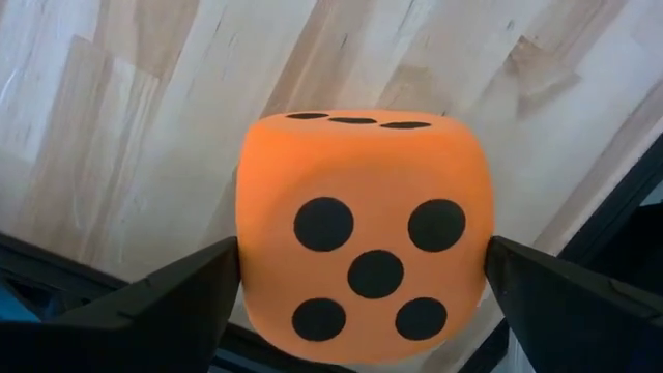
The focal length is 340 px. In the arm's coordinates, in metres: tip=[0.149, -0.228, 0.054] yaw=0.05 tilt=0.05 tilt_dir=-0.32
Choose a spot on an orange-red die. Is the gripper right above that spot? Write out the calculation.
Orange-red die: at (365, 196)
Where the gripper would land: (365, 247)
Error right in the picture ~ -0.002 m
Error up in the picture ~ 0.022 m
Picture right, in the arm's axes = (cos(yaw), sin(yaw)) = (cos(0.05), sin(0.05)) = (0.999, 0.050)
Picture up, in the arm's axes = (-sin(yaw), cos(yaw)) = (-0.050, 0.999)
Move = error right * picture right + error up * picture up = -0.002 * (0.999, 0.050) + 0.022 * (-0.050, 0.999) = (-0.003, 0.022) m
New position = tip + move = (0.149, -0.228) + (-0.003, 0.022) = (0.146, -0.206) m
Length of the move = sqrt((-0.003)**2 + 0.022**2) = 0.022 m
Lined up (within 0.02 m)? 0.022 >= 0.02, so no
